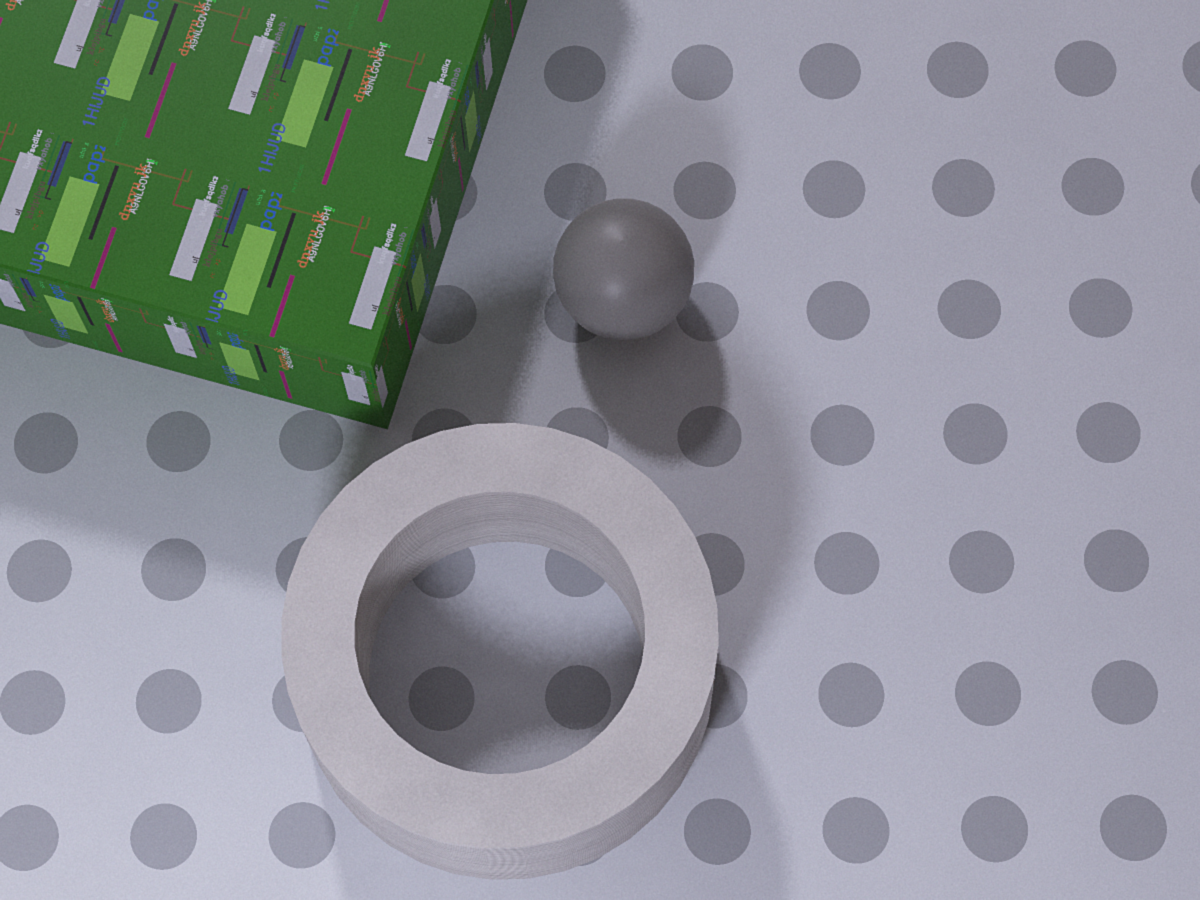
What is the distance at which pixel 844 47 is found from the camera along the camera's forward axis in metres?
0.877

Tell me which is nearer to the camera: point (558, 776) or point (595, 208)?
point (558, 776)

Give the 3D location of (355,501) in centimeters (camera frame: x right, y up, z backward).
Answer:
(-6.5, -1.4, -78.6)

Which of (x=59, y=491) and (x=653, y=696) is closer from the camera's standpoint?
(x=653, y=696)

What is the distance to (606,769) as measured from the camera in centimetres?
76.3

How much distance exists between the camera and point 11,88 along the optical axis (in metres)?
0.816

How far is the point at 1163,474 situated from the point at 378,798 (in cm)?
24.2

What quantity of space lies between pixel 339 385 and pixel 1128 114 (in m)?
0.246

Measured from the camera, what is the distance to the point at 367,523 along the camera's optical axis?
0.784m

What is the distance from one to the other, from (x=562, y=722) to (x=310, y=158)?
169mm

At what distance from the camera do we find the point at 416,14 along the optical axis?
0.822m

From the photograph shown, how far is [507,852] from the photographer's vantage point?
30.08 inches

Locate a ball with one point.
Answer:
[623, 269]

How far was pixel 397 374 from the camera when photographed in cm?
83.3

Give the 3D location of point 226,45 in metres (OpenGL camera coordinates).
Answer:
(-0.103, 0.112, -0.820)

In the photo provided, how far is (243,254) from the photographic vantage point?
801mm

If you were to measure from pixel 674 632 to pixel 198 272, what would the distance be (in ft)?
0.528
